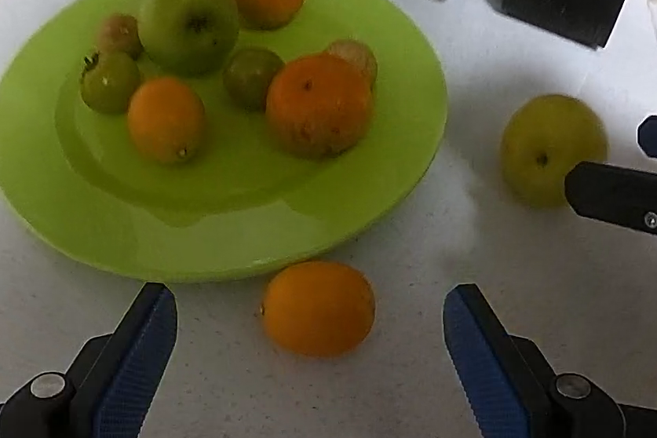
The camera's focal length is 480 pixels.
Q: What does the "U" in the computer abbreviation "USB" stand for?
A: Universal
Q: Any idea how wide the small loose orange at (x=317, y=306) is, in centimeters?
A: About 3.6 centimetres
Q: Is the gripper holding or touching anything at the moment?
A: No, its fingers are open and not touching anything.
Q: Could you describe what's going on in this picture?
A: A green plate holding several orange, green and brownish fruits sits on a pale speckled surface. An orange fruit lies just off the plate's edge, between two dark gripper fingers, and a yellow-green fruit rests off to the right. Parts of other black equipment poke in from the right side.
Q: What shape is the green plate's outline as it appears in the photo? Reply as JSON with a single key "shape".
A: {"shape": "oval"}
